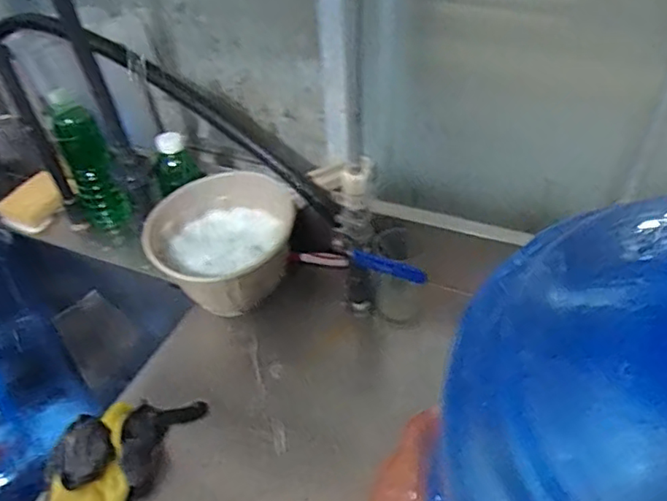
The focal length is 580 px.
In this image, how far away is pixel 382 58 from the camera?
0.72 meters

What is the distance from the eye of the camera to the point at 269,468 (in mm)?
586

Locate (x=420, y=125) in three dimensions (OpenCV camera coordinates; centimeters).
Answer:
(10.8, -15.5, 71.7)

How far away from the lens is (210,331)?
0.71m

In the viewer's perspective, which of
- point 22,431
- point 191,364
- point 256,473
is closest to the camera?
point 256,473

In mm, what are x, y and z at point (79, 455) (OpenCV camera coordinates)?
(-254, 205, 579)

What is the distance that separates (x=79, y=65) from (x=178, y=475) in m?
0.57

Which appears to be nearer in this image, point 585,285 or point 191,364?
point 585,285

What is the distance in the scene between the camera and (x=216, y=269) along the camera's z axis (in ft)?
2.32

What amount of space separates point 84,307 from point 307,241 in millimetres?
584

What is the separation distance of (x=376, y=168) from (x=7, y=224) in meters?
0.56

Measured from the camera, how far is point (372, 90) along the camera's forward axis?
720 millimetres

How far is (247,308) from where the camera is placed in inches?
28.95

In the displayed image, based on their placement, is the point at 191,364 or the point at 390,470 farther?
the point at 191,364

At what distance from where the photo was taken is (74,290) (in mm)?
1053

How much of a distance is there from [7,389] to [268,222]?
406mm

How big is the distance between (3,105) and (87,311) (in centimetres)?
44.9

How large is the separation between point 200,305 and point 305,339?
13.7 cm

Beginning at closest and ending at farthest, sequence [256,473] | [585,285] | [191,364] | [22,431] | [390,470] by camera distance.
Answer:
[585,285] → [390,470] → [256,473] → [191,364] → [22,431]

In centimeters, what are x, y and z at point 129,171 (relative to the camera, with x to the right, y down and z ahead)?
(-25.9, -10.1, 73.6)

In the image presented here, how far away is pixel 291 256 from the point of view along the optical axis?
0.77 meters

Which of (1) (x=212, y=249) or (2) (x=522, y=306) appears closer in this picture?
(2) (x=522, y=306)

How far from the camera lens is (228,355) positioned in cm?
70.3
